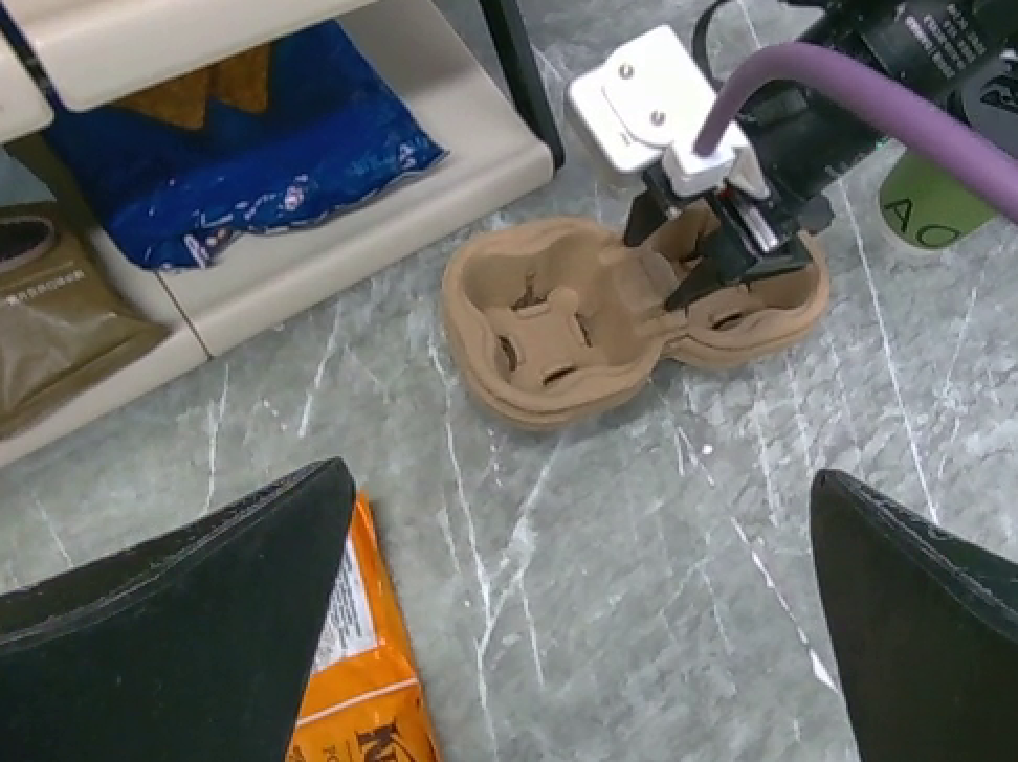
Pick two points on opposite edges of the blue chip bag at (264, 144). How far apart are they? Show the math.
Actual size ≈ 16.6 cm
Edge pixels: (88, 202), (401, 100)
Size in pixels = √((401 − 88)² + (202 − 100)²) = 329 px
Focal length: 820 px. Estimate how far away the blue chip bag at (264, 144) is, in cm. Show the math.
Distance from the camera = focal length × actual size ÷ size in pixels = 820 × 16.6 ÷ 329 = 41.4 cm
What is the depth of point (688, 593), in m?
0.46
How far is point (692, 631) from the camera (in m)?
0.45
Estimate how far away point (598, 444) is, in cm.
47.7
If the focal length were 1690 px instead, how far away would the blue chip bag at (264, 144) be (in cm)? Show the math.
Distance from the camera = focal length × actual size ÷ size in pixels = 1690 × 16.6 ÷ 329 = 85.3 cm
